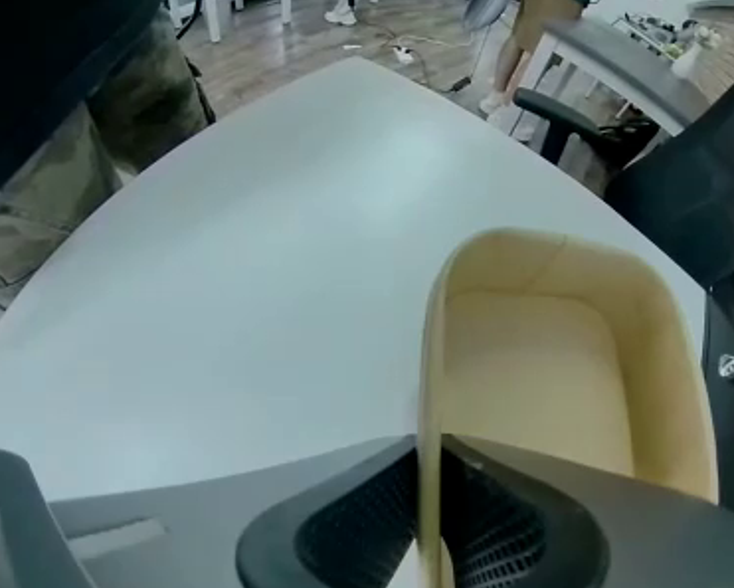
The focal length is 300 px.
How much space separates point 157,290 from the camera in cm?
16.5

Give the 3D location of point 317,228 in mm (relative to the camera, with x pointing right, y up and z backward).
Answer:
(-32, 41, -188)

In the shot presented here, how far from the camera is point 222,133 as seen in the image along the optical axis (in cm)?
21.8

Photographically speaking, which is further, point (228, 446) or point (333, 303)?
point (333, 303)

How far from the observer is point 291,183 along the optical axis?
0.20 metres

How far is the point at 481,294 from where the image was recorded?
0.439 feet

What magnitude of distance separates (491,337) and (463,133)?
0.20 metres

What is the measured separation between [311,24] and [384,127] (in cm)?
270.9

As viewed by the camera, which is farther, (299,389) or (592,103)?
(592,103)

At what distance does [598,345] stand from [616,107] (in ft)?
10.68

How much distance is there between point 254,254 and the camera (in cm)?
17.8

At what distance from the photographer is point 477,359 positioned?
0.13 meters

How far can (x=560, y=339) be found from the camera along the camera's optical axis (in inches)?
5.03

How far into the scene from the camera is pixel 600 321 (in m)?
0.13

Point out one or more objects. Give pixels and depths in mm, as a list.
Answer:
- container (554, 355): 127 mm

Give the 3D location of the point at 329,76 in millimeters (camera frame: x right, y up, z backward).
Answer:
(-45, 214, -261)

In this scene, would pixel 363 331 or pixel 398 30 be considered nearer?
pixel 363 331

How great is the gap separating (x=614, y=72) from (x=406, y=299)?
0.98m
